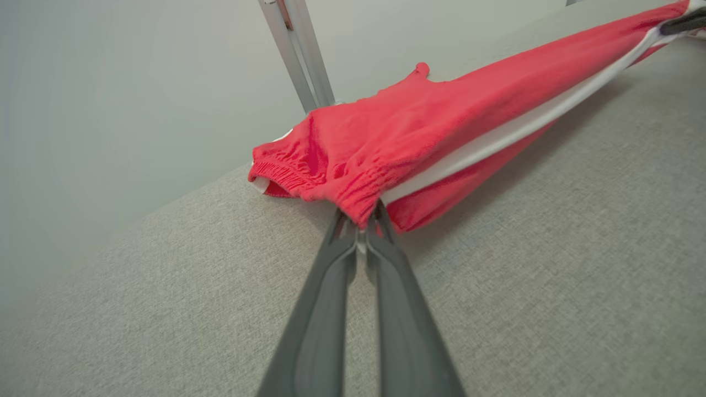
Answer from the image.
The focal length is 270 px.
* **camera range to the elastic waistband @ (287, 175):** 0.21 m
* **depth to the surface at (381, 31):** 0.61 m
* **Euclidean distance the surface at (633, 264) to the elastic waistband @ (287, 175):** 0.22 m
* **the surface at (515, 374) vs the surface at (146, 299) closest:** The surface at (515, 374)
* **measured depth of the surface at (299, 65):** 0.58 m
